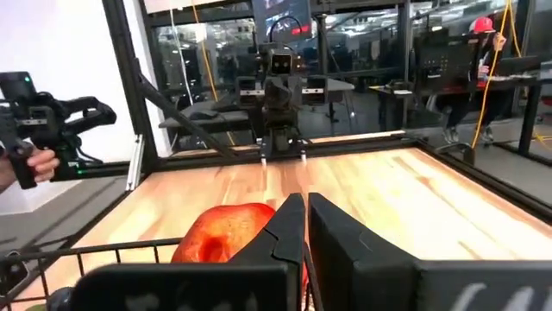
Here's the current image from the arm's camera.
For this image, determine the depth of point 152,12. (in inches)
About 127.1 in
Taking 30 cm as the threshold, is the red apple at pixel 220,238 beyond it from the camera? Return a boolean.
False
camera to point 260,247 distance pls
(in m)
About 0.063 m
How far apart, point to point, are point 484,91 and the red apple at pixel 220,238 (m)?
About 2.784 m
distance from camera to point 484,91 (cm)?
About 226.7 cm
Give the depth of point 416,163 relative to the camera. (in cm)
About 65.0 cm
